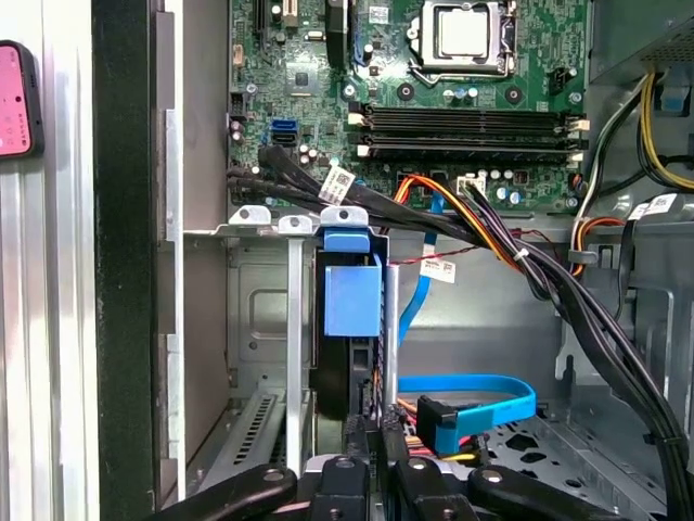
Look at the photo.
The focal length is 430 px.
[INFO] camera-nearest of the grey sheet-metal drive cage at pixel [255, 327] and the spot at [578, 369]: spot at [578, 369]
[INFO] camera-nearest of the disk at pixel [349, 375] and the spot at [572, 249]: disk at pixel [349, 375]
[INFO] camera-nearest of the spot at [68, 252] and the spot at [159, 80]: spot at [159, 80]
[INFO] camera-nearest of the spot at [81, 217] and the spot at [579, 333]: spot at [579, 333]
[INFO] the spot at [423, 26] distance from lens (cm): 29
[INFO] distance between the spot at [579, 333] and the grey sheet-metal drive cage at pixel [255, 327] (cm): 21
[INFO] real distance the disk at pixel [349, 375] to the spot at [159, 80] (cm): 12
